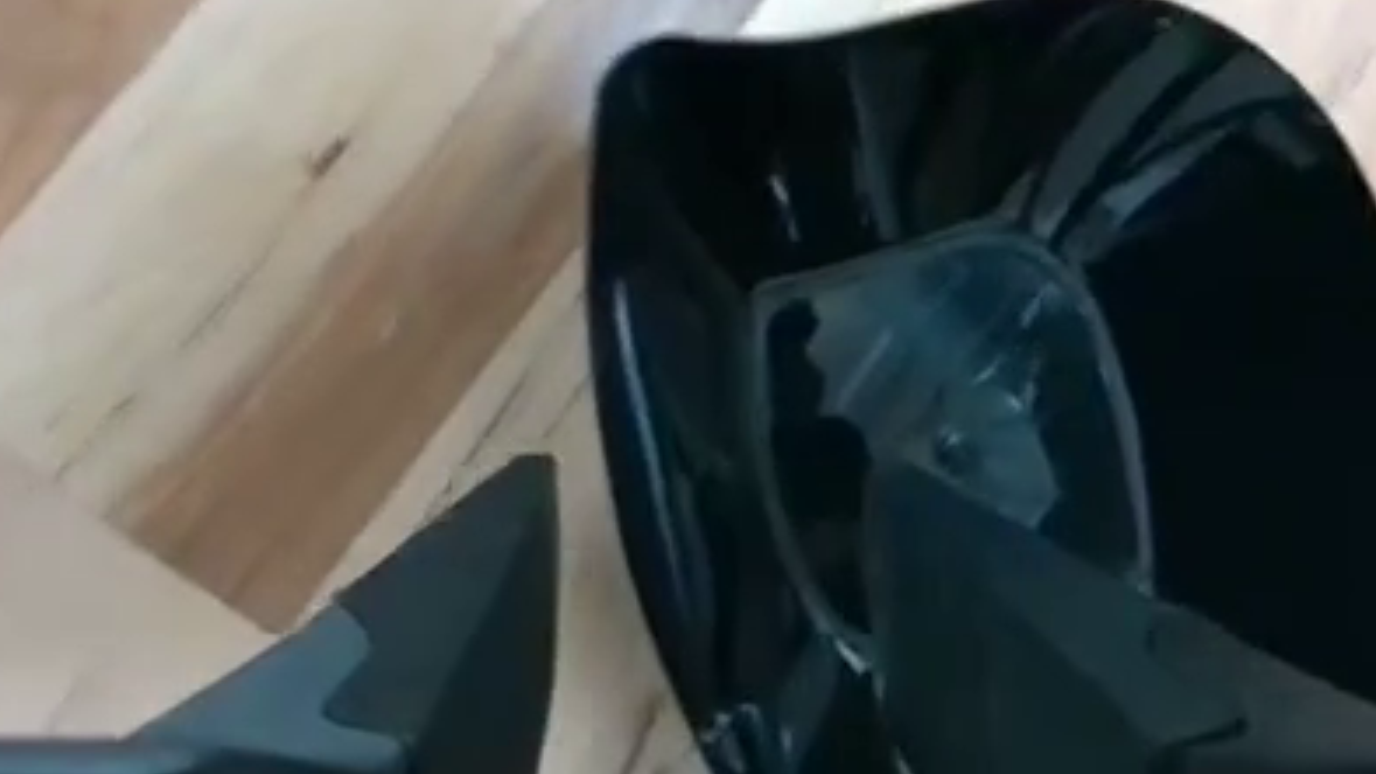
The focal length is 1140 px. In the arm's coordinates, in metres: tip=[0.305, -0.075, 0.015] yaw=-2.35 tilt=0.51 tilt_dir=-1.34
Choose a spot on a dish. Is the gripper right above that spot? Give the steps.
Dish: pixel (1041, 387)
Spot straight below the gripper: (731, 518)
Offset right in the image ≈ 0.039 m
Offset up in the image ≈ 0.013 m
Image right, in the arm's axes = (cos(yaw), sin(yaw)) = (cos(-2.35), sin(-2.35)) = (-0.703, -0.711)
Image up, in the arm's axes = (-sin(yaw), cos(yaw)) = (0.711, -0.703)
Move = offset right · image right + offset up · image up = 0.039 · (-0.703, -0.711) + 0.013 · (0.711, -0.703) = (-0.018, -0.037) m
New position = tip + move = (0.305, -0.075) + (-0.018, -0.037) = (0.287, -0.112) m
Length of the move = √((-0.018)² + (-0.037)²) = 0.041 m
Lined up (within 0.02 m)? 0.041 ≥ 0.02, so no
